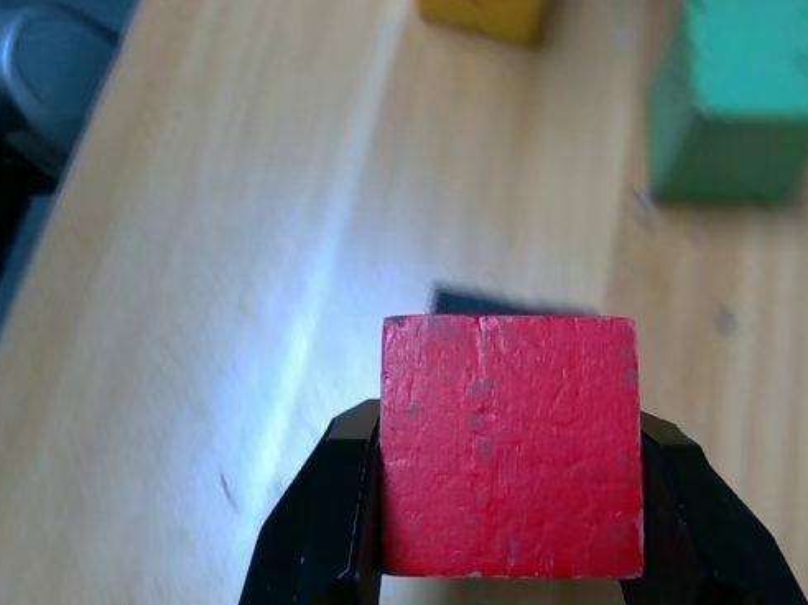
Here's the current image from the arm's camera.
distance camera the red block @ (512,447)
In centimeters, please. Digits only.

10.4

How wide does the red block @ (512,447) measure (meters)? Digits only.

0.042

